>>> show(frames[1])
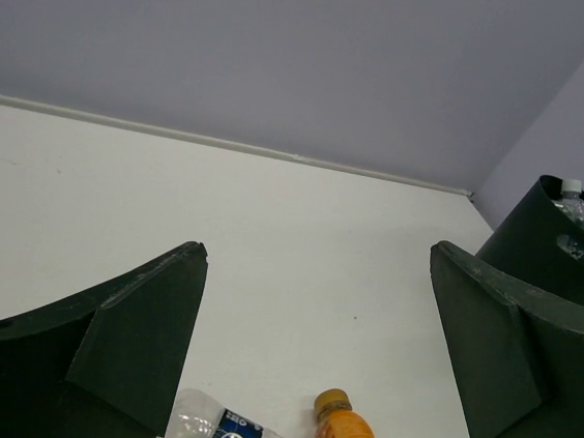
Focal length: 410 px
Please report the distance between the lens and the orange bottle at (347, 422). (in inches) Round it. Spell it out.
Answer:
Sixteen inches.
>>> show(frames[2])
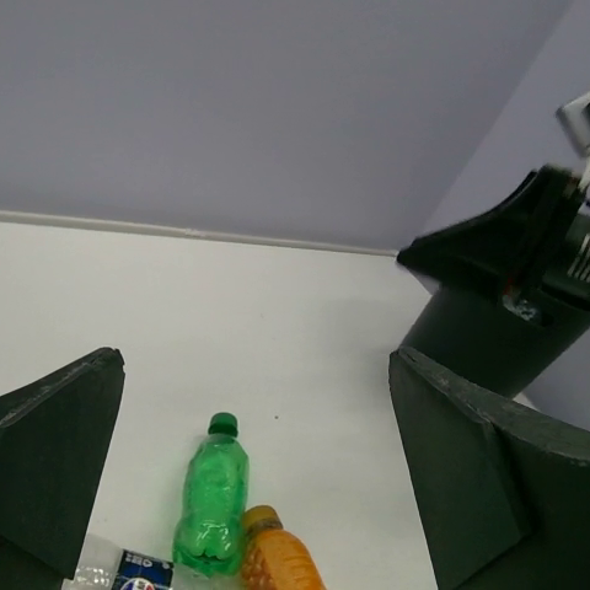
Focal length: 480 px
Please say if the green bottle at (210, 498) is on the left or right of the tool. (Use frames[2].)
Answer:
Left.
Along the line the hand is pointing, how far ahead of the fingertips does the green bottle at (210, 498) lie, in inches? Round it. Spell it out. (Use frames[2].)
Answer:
Two inches.
